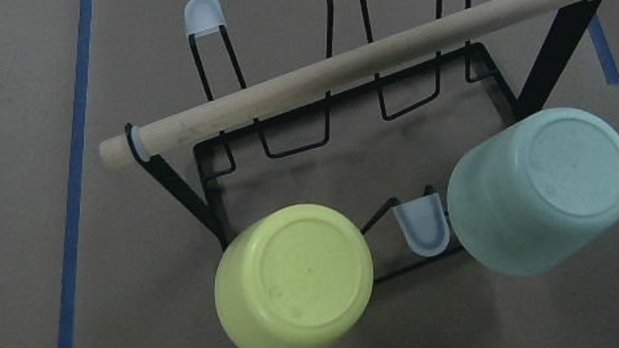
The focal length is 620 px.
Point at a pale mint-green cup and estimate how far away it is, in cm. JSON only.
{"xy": [547, 183], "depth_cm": 27.5}
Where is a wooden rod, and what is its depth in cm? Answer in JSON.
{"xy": [306, 84], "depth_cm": 27.8}
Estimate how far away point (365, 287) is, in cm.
26.4
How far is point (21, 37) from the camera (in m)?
0.511
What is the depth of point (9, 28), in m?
0.516
